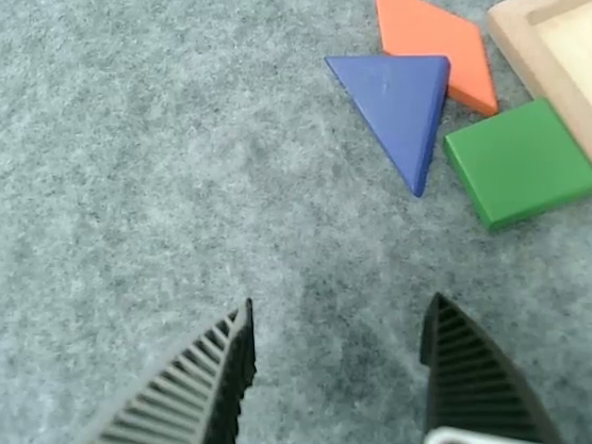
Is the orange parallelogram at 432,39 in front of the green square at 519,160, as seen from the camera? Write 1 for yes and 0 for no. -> 0
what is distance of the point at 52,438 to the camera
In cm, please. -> 16.3 cm.
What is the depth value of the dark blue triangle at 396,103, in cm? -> 17.1 cm.
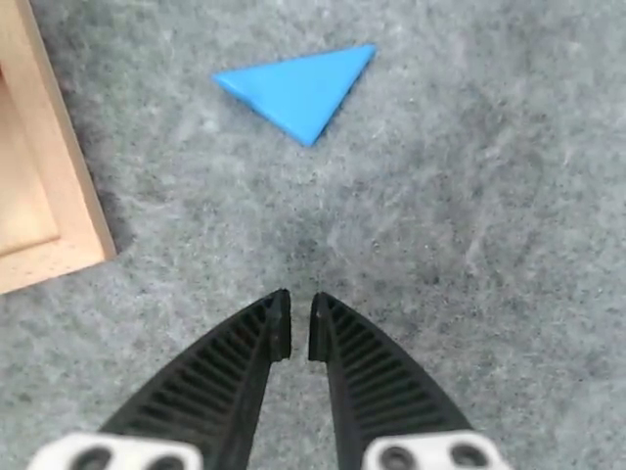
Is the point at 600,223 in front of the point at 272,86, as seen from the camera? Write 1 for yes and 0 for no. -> 0
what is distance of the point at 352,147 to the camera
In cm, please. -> 13.9 cm.
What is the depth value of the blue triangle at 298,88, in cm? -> 13.0 cm.
